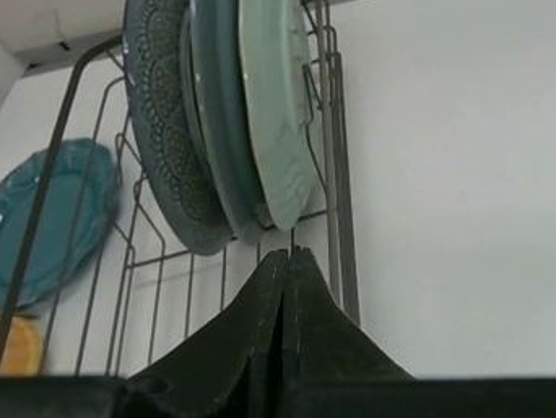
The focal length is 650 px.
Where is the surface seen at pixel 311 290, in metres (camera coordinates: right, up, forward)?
(0.006, -0.014, 0.116)

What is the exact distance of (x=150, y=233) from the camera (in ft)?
1.949

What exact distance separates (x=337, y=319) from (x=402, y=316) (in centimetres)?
34.2

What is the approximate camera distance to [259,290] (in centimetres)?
11.7

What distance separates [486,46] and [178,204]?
296mm

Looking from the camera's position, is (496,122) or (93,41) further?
(93,41)

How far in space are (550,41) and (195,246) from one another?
318mm

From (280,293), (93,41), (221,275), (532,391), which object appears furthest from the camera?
(93,41)

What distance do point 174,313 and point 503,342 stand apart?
0.262 meters

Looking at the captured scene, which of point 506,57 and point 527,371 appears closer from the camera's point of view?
point 527,371

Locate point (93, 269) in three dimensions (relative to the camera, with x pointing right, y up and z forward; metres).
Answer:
(-0.169, -0.055, 0.605)

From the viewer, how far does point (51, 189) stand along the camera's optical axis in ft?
2.304

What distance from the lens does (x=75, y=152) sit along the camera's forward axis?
2.290 feet

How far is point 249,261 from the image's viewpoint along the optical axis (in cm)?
51.9

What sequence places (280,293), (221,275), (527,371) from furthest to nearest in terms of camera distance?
(221,275) > (527,371) > (280,293)

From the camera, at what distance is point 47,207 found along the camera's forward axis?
0.689m

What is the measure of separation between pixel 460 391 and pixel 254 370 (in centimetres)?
5.2

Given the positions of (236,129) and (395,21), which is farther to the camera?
(395,21)

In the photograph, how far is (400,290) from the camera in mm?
440

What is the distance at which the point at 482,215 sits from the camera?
0.441 m

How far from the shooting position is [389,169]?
0.502m

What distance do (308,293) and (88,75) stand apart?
762mm

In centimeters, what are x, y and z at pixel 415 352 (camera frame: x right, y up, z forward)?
(8.9, -9.2, 41.3)
